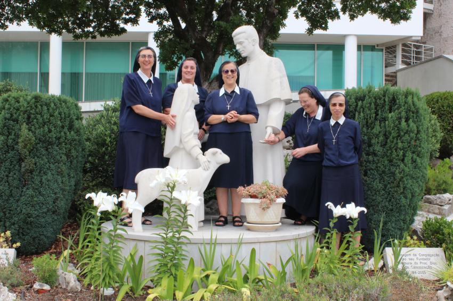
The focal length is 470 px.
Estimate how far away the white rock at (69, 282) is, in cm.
417.6
